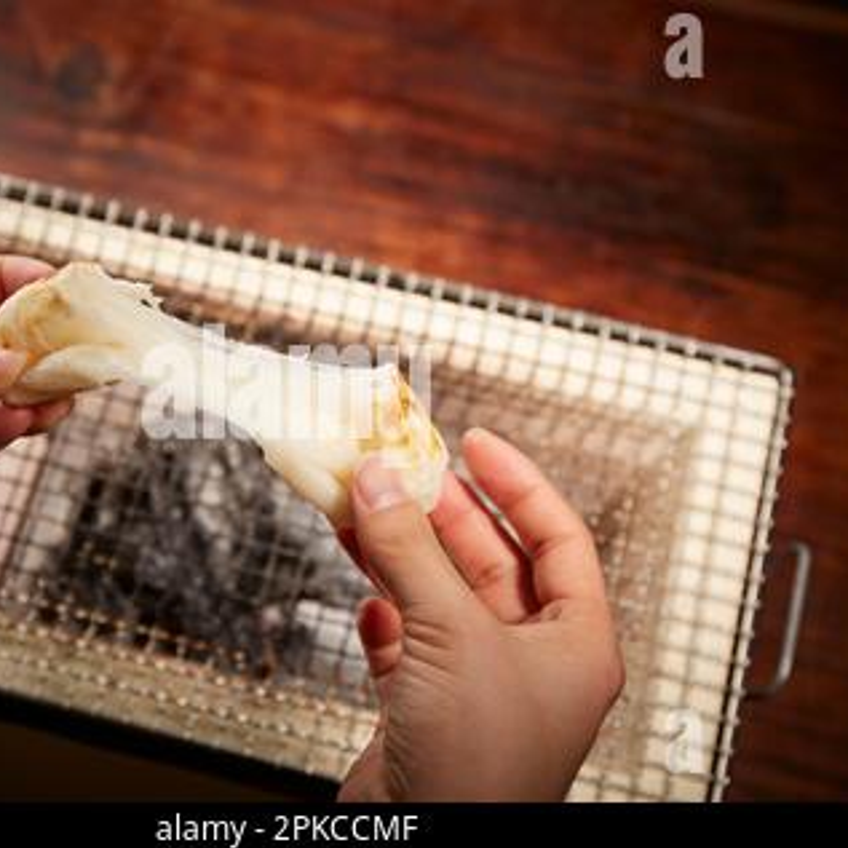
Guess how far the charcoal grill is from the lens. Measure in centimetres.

52.8 cm

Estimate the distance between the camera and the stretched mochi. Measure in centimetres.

43.8 cm

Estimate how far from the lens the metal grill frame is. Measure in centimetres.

49.4 cm

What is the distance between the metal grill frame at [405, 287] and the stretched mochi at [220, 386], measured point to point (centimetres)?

8.1 cm

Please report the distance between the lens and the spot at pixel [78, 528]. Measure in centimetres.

51.7 cm

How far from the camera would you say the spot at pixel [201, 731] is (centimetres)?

45.6 cm

